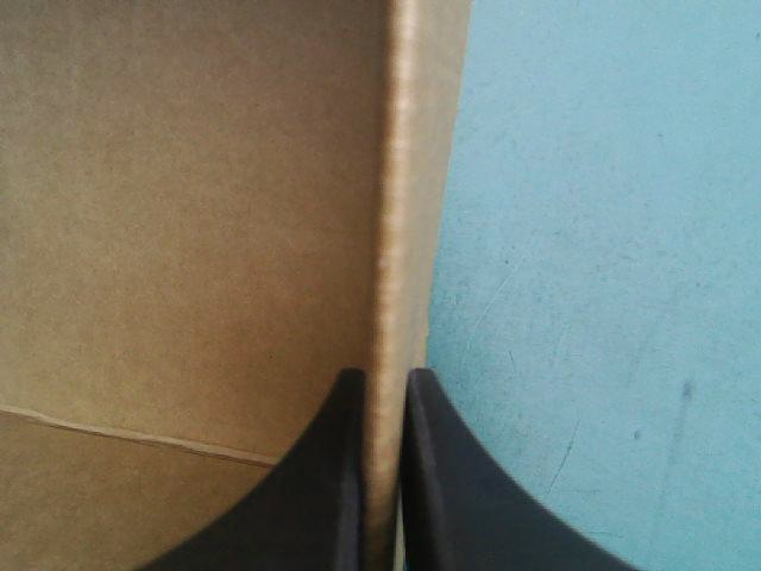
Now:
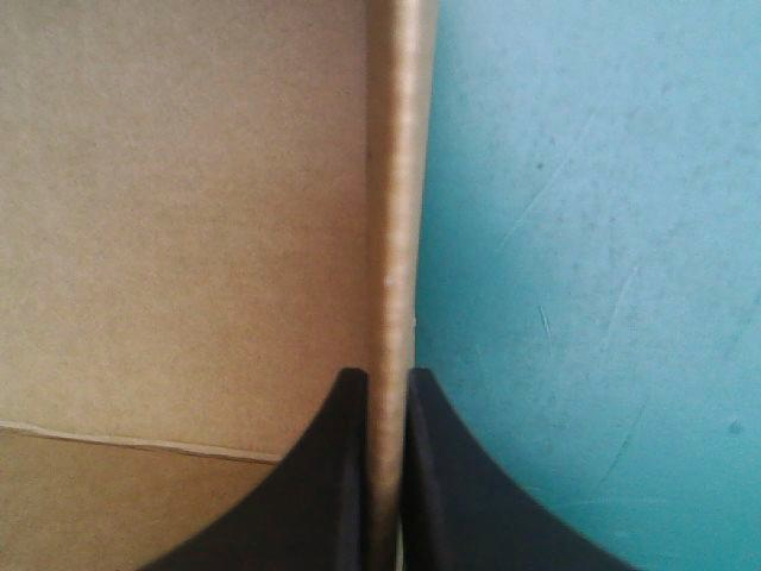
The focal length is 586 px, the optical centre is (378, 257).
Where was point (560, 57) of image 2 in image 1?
[515, 200]
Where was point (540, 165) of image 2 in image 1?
[506, 261]
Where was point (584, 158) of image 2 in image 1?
[532, 258]
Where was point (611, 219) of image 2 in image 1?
[551, 295]
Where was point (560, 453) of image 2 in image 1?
[527, 455]
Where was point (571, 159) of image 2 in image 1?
[524, 258]
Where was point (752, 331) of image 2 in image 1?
[641, 368]
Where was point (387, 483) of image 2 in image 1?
moved
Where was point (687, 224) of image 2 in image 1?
[596, 300]
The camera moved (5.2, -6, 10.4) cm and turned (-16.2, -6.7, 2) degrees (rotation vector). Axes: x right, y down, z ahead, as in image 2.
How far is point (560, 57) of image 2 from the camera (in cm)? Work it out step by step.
In image 1: (515, 200)
Lens distortion: small
With the camera's turn undone = (515, 200) rotated by (16.2, 6.7, -2) degrees = (598, 11)
Parallax in y = 11 - 57 = -46 px
Pixels from centre = 11 - 257 = -246 px
Depth = (focal length * move down - pixels from centre * move ahead) / parallax = (586 * (-6) - (-246) * 10.4) / (-46) = (-3516 - (-2558.4)) / (-46) = -957.6 / (-46) = 20.8 cm
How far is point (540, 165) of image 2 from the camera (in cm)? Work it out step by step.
In image 1: (506, 261)
Lens distortion: small
With the camera's turn undone = (506, 261) rotated by (16.2, 6.7, -2) degrees = (584, 82)
Parallax in y = 82 - 165 = -83 px
Pixels from centre = 82 - 257 = -175 px
Depth = (focal length * move down - pixels from centre * move ahead) / parallax = (586 * (-6) - (-175) * 10.4) / (-83) = (-3516 - (-1820)) / (-83) = -1696 / (-83) = 20.4 cm
